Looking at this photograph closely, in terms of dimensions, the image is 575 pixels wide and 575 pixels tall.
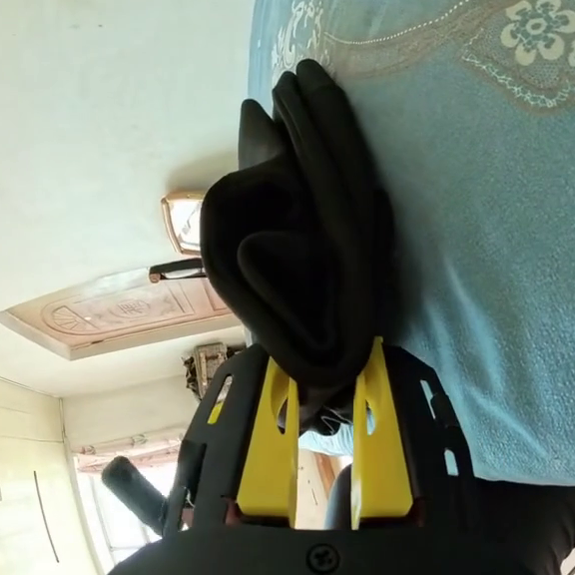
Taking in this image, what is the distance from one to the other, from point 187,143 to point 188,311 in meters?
1.630

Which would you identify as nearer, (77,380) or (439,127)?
(439,127)

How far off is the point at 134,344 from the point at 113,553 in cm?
327.2

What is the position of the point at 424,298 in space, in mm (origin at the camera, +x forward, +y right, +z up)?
(168, 88, -5)

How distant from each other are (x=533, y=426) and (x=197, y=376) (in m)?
2.839

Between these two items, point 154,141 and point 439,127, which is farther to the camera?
point 154,141

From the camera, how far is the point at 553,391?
2.90 inches

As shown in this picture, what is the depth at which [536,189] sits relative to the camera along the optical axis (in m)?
0.080

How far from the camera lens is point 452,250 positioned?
0.138 metres

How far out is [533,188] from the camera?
0.268 feet

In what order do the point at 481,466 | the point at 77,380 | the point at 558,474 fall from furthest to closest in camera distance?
the point at 77,380, the point at 481,466, the point at 558,474

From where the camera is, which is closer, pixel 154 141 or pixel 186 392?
pixel 154 141

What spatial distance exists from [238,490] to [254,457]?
0.010m

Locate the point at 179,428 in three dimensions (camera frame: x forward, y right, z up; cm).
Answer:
(307.3, -140.5, -167.8)

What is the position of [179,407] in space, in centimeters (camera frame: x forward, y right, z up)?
(320.2, -141.3, -144.7)

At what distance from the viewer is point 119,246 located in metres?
1.345

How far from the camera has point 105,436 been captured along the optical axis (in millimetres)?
2929

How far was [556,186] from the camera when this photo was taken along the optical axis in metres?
0.071

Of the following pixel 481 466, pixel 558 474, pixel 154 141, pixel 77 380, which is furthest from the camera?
pixel 77 380

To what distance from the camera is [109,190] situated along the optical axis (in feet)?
3.439

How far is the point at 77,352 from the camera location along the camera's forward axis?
2315mm

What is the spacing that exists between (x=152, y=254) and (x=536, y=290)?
164.2 cm
